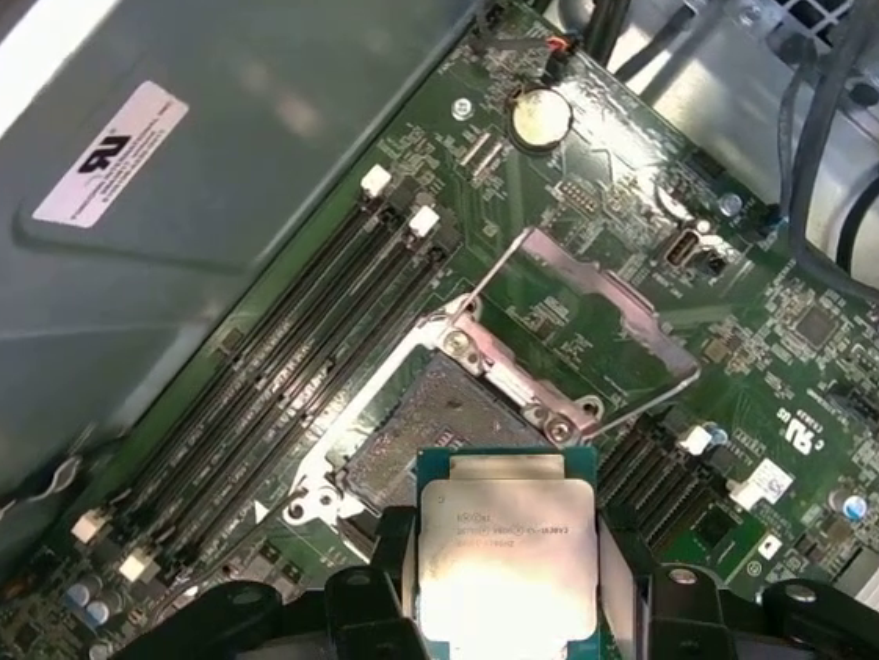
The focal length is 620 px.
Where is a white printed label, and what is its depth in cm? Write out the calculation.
Position in the image: (126, 143)
Edge pixels: (60, 223), (166, 93)
Size in pixels = √((166 - 60)² + (223 - 93)²) = 168 px
Real size ≈ 3.0 cm
Depth = focal length · real size / size in pixels = 620 · 3.0 / 168 = 11.1 cm
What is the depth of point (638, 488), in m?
0.21
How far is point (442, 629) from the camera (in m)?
0.15
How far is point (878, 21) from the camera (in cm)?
14.9
